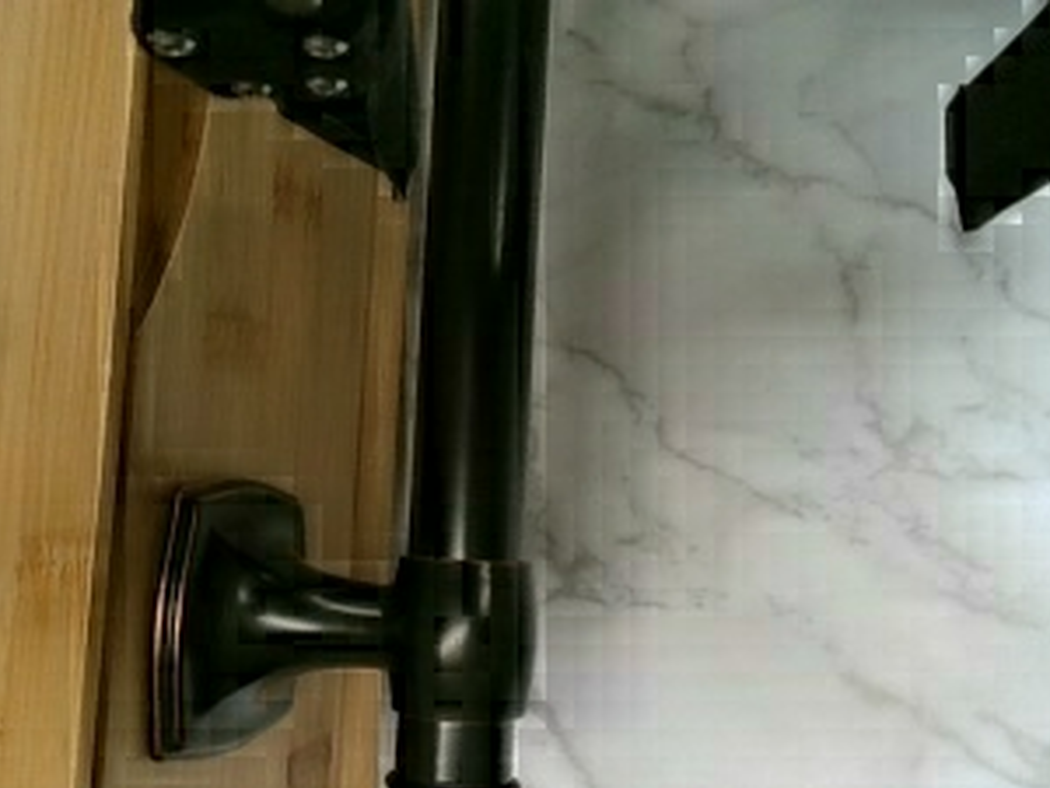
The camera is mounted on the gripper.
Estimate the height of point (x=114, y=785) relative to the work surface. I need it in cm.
It's 12.4 cm up.
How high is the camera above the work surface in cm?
The camera is at 27.7 cm.
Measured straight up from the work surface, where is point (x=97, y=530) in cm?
Its height is 13.5 cm.
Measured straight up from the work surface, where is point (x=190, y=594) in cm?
Its height is 11.3 cm.
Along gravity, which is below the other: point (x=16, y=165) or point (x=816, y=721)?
Point (x=816, y=721) is lower.
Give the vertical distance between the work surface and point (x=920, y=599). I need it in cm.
It's 0.0 cm up.
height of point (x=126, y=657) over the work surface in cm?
Its height is 12.3 cm.
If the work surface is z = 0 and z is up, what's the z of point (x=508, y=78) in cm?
Its height is 9.4 cm.
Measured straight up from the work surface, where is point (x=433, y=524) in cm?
It's 9.6 cm up.
